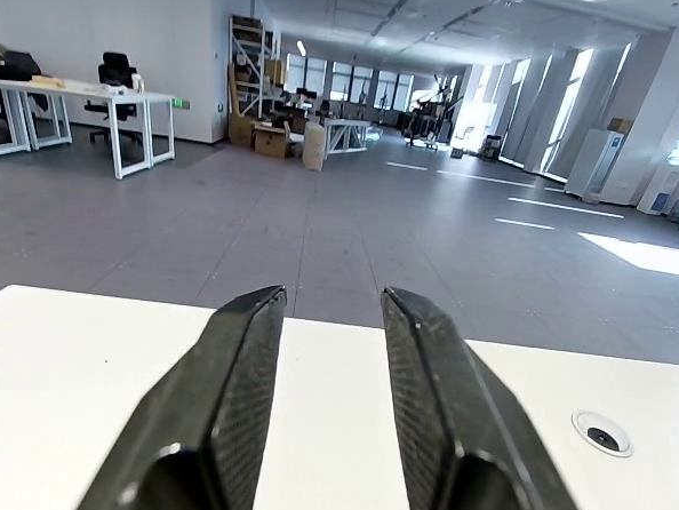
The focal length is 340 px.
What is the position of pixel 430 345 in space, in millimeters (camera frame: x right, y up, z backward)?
(17, -17, -65)

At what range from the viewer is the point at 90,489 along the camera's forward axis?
50 mm

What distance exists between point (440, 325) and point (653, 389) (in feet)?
1.817

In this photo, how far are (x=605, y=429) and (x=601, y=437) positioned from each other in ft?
0.054

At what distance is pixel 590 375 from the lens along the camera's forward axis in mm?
440

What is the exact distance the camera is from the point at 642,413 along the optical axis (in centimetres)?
39.2

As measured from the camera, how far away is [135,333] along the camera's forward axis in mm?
381

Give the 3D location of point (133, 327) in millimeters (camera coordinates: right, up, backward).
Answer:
(-232, -82, -388)

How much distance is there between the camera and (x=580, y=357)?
1.555ft

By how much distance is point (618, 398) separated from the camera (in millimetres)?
409

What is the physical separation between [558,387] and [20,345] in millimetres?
592

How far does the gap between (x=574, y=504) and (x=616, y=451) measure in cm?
41.0

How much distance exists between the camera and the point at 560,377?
0.428 metres

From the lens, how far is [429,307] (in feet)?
0.254

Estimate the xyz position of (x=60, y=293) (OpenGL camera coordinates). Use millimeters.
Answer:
(-339, -47, -421)

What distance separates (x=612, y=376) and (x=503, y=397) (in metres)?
0.524

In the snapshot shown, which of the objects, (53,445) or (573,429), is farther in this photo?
(573,429)

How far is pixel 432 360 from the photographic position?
0.204ft

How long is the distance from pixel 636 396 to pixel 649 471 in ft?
0.412
